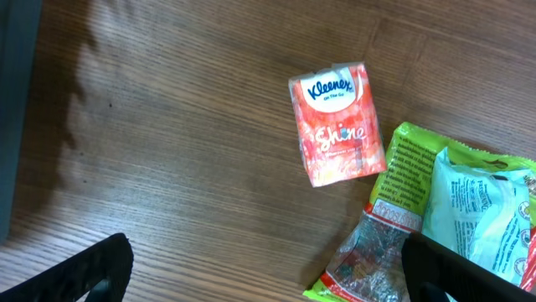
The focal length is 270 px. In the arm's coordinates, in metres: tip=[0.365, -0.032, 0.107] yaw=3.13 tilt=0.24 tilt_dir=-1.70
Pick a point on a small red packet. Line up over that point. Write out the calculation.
Small red packet: pixel (343, 154)
Spot straight below the gripper: (263, 160)
Error right in the image ≈ 0.053 m
Error up in the image ≈ 0.014 m
Image right, in the arm's axes = (cos(yaw), sin(yaw)) = (cos(3.13), sin(3.13)) = (-1.000, 0.012)
Image up, in the arm's axes = (-sin(yaw), cos(yaw)) = (-0.012, -1.000)
Move = error right × image right + error up × image up = 0.053 × (-1.000, 0.012) + 0.014 × (-0.012, -1.000) = (-0.053, -0.013) m
Target = tip + move = (0.365, -0.032) + (-0.053, -0.013) = (0.312, -0.045) m
Distance to move = √((-0.053)² + (-0.013)²) = 0.055 m
Lined up before moving (within 0.02 m)? 0.055 ≥ 0.02, so no
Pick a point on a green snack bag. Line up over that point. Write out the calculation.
Green snack bag: pixel (362, 277)
Spot straight below the gripper: (263, 160)
Error right in the image ≈ 0.079 m
Error up in the image ≈ -0.089 m
Image right, in the arm's axes = (cos(yaw), sin(yaw)) = (cos(3.13), sin(3.13)) = (-1.000, 0.012)
Image up, in the arm's axes = (-sin(yaw), cos(yaw)) = (-0.012, -1.000)
Move = error right × image right + error up × image up = 0.079 × (-1.000, 0.012) + (-0.089) × (-0.012, -1.000) = (-0.078, 0.090) m
Target = tip + move = (0.365, -0.032) + (-0.078, 0.090) = (0.287, 0.058) m
Distance to move = √((-0.078)² + 0.090²) = 0.119 m
Lined up before moving (within 0.02 m)? 0.119 ≥ 0.02, so no
